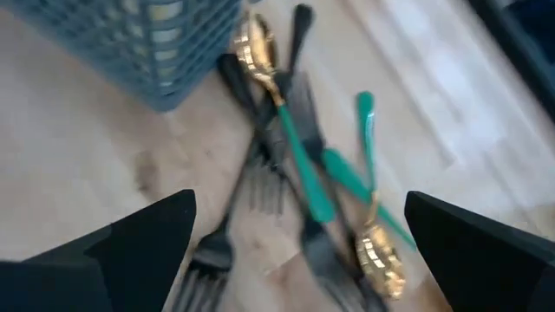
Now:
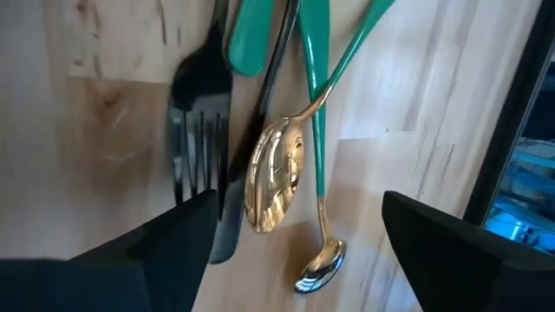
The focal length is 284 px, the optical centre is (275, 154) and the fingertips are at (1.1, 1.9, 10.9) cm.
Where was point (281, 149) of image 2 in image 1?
[374, 246]
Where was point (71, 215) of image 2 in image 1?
out of view
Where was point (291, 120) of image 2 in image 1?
[367, 225]
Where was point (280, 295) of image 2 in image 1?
out of view
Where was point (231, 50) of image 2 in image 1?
[316, 215]
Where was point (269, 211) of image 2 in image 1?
[389, 283]
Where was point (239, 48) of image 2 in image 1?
[318, 211]
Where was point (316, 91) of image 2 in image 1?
[367, 197]
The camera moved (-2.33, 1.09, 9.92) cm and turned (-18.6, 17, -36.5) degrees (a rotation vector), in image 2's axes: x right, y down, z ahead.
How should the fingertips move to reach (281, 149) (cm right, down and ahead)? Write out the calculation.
Same point in image 1: (374, 246)
Lens distortion: small
Corrected for the turn = (374, 246) rotated by (18.6, -17, 36.5) degrees = (248, 166)
Disparity in x = 248 - 281 = -33 px
Pixels from centre = 248 - 275 = -27 px
Depth = (focal length * move right - pixels from centre * move ahead) / disparity = (284 * (-2.33) - (-27) * 9.92) / (-33) = (-661.72 - (-267.84)) / (-33) = -393.88 / (-33) = 11.9 cm
Right of the camera = (x - centre x) * depth / focal length = (281 - 275) * 11.9 / 284 = 0.3 cm
Down from the camera = (y - centre y) * depth / focal length = (149 - 154) * 11.9 / 284 = -0.2 cm
Offset = (right, down, depth) - fingertips = (0.3, -0.2, 11.9) - (1.1, 1.9, 10.9) = (-0.8, -2.1, 1.0) cm
Would the fingertips close on that exact spot? no
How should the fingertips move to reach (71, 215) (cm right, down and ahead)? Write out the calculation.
Same point in image 1: out of view, so can't triangulate
Estimated depth ~ 10.2 cm
Right of the camera = (x - centre x) * depth / focal length = (71 - 275) * 10.2 / 284 = -7.3 cm
Down from the camera = (y - centre y) * depth / focal length = (215 - 154) * 10.2 / 284 = 2.2 cm
Offset = (right, down, depth) - fingertips = (-7.3, 2.2, 10.2) - (1.1, 1.9, 10.9) = (-8.4, 0.3, -0.7) cm
Would the fingertips close on that exact spot? no
